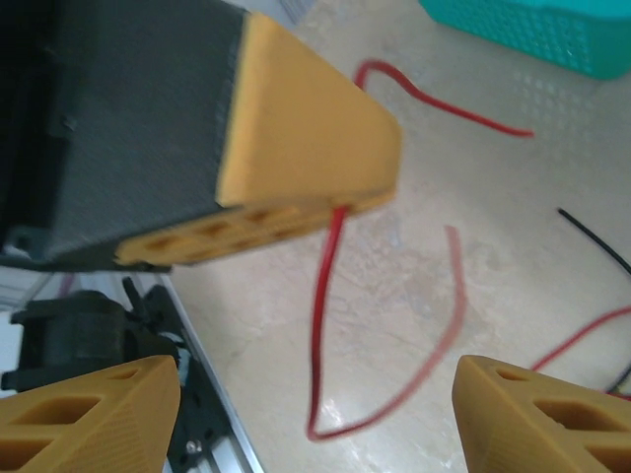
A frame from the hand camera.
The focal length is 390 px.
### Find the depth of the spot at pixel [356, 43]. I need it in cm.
45.1 centimeters

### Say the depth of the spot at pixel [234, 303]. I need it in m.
0.402 meters

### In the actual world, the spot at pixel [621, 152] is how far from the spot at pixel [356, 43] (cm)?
29.4 centimeters

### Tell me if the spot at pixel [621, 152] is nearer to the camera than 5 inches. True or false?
False

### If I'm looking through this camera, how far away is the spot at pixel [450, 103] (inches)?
14.2 inches

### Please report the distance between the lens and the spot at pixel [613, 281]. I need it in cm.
25.1 centimeters

